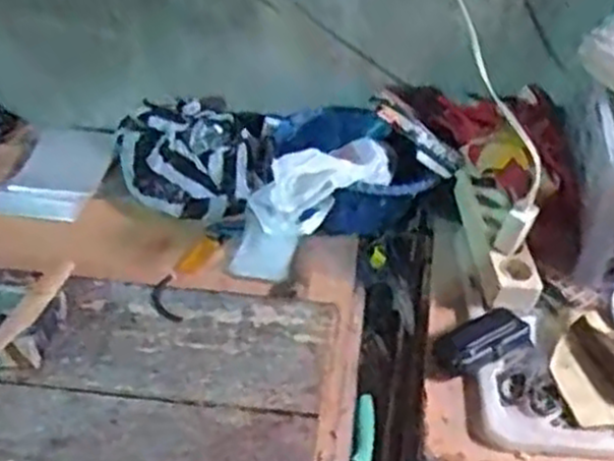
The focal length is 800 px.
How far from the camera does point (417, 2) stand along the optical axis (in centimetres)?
112.0

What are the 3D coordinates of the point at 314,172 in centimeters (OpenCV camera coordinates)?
(0.9, -6.7, 95.2)

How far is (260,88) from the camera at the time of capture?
50.11 inches

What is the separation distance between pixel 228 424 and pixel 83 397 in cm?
14.8

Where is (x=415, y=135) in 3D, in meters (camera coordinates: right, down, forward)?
(0.141, -0.122, 1.058)

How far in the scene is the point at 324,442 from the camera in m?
0.78

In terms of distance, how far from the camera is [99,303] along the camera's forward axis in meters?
0.90

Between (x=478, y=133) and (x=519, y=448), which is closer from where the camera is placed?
(x=519, y=448)

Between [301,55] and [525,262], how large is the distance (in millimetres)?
482

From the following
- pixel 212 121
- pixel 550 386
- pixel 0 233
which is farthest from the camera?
pixel 212 121

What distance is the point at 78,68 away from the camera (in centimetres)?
146.5

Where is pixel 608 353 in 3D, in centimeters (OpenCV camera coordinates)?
(32.9, 13.4, 86.0)

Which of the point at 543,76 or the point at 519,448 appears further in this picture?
the point at 543,76

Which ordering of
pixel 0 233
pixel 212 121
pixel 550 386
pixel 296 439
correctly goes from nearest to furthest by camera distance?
pixel 296 439, pixel 550 386, pixel 0 233, pixel 212 121

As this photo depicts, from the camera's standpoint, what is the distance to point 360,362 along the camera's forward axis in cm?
93.3

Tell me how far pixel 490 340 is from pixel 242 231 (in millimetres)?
387

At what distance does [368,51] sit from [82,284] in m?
0.56

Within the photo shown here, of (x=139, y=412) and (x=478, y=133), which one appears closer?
(x=139, y=412)

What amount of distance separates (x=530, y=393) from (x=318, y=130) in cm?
54.4

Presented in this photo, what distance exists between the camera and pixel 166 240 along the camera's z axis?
1069mm

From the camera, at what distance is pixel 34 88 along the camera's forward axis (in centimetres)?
152.4

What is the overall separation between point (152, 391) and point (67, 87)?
0.89m

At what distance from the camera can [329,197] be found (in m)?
0.99
